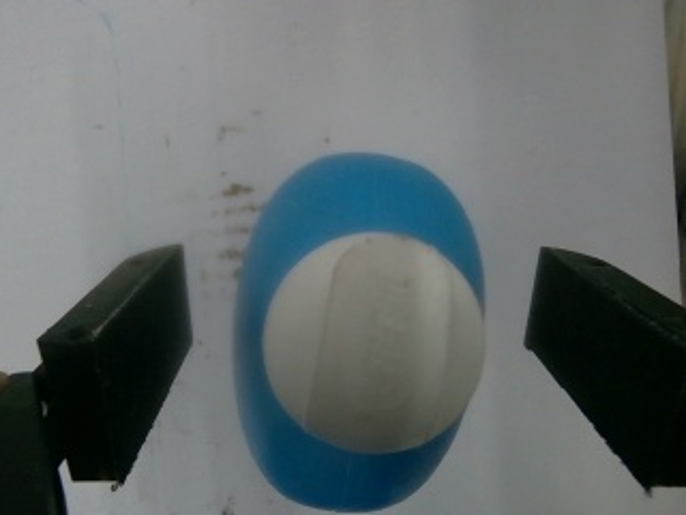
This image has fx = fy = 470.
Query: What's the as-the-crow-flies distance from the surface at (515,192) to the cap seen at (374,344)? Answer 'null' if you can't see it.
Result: 0.222m
